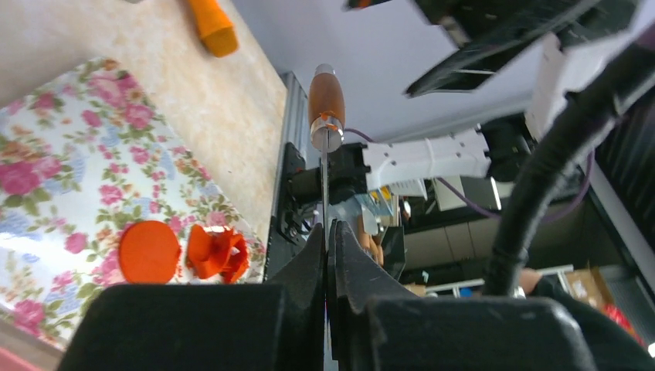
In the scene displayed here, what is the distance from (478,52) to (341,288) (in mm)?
219

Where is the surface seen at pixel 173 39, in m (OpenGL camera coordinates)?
(-0.198, 0.181, -0.410)

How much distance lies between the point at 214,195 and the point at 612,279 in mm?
3614

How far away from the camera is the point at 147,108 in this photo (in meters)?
0.332

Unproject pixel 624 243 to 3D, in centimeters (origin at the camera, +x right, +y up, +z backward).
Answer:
(252.2, -50.4, -285.4)

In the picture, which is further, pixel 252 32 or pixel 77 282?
pixel 252 32

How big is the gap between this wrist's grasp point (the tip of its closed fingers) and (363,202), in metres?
0.819

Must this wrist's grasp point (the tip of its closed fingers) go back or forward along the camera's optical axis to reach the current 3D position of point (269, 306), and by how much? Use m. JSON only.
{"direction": "back", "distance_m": 0.116}

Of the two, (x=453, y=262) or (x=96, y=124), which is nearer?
(x=96, y=124)

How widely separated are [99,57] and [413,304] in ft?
1.168

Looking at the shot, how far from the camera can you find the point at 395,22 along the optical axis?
2.226 feet

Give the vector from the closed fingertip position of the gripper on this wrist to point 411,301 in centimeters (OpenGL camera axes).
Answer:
(0.8, 0.8, 11.5)

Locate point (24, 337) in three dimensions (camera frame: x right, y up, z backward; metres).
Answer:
(-0.192, -0.094, -0.206)

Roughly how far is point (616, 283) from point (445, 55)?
3197 millimetres

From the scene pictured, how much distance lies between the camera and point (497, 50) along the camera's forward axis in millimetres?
235

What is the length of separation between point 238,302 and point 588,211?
414.0 centimetres

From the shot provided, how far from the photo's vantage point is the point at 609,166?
3.045 metres

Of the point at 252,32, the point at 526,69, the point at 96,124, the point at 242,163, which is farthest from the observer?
the point at 526,69

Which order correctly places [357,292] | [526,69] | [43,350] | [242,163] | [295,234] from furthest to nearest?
[526,69], [295,234], [242,163], [43,350], [357,292]

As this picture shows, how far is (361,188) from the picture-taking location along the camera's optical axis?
1.797ft

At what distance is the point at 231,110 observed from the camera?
19.64 inches

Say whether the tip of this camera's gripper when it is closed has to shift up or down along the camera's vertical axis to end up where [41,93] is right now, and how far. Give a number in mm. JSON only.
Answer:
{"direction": "up", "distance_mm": 87}

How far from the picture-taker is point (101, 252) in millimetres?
262

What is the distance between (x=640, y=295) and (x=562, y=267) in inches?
21.82

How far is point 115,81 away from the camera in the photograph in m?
0.311

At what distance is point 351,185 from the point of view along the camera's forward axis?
21.17 inches
